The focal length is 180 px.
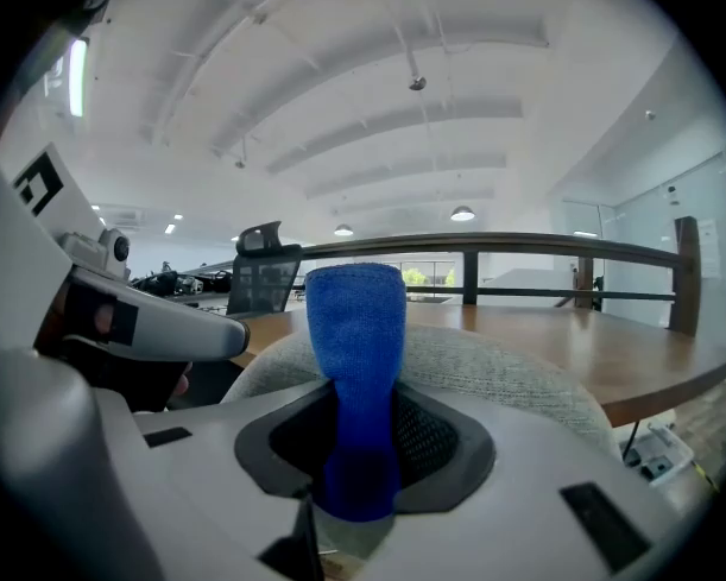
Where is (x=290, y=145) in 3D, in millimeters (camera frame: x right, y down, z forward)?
(-1511, -3024, 3027)

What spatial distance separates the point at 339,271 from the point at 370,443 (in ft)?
0.344

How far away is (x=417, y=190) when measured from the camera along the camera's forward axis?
4457mm

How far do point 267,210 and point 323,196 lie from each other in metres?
1.679

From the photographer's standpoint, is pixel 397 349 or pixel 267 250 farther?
pixel 267 250

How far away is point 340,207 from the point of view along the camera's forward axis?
5.385m

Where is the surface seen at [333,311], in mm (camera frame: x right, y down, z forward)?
(-16, 11, 94)

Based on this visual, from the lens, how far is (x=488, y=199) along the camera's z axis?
4.173m

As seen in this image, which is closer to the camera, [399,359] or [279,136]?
[399,359]

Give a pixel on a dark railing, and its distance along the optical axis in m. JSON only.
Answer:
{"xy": [517, 246], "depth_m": 0.568}

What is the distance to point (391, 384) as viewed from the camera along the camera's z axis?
0.308 feet

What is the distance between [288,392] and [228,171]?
189.05 inches

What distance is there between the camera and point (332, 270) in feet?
0.317

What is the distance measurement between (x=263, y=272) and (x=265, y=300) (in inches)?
5.87

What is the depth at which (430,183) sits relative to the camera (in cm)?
413.9

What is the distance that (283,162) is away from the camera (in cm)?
347.7

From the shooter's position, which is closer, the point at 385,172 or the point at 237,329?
the point at 237,329

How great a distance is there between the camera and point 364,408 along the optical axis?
9.0 cm
